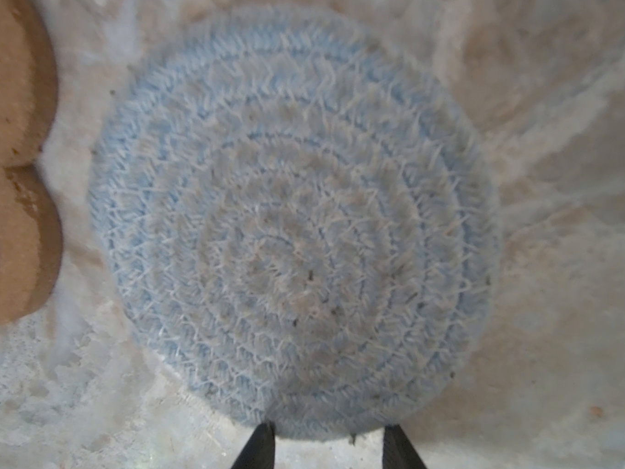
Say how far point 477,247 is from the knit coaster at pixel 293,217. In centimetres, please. Around 4.8 cm.
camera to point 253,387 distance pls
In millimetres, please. That's 96 mm.
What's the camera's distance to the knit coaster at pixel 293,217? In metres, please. It's roughly 0.084 m from the lens.
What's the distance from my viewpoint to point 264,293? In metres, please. I'd estimate 0.089 m.
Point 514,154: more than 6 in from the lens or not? no
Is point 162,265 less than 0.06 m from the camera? no
